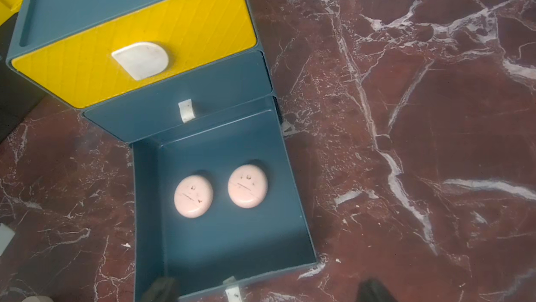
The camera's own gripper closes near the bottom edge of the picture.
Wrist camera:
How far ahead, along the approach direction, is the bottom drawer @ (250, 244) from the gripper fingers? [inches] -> 7.3
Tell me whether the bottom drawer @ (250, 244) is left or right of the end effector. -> left
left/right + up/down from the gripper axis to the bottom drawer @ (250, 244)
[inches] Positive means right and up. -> (-0.7, -7.1)
